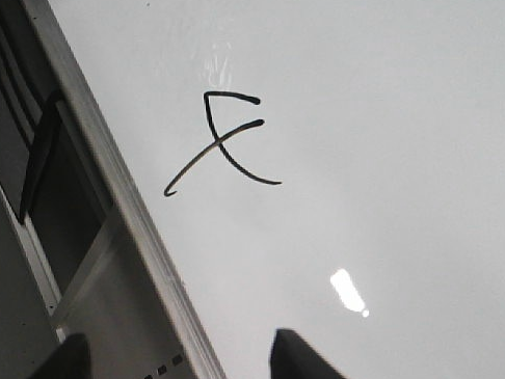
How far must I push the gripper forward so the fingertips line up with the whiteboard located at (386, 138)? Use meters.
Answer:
0.199 m along the approach axis.
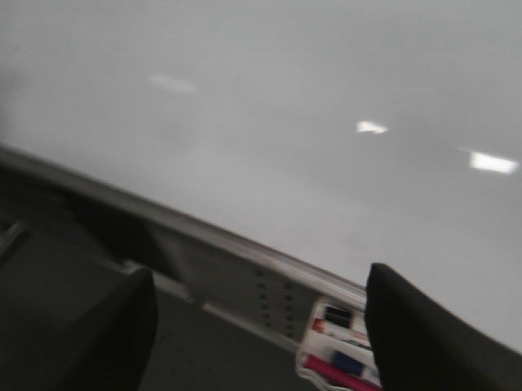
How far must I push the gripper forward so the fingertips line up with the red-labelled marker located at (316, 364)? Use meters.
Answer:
0.232 m along the approach axis.
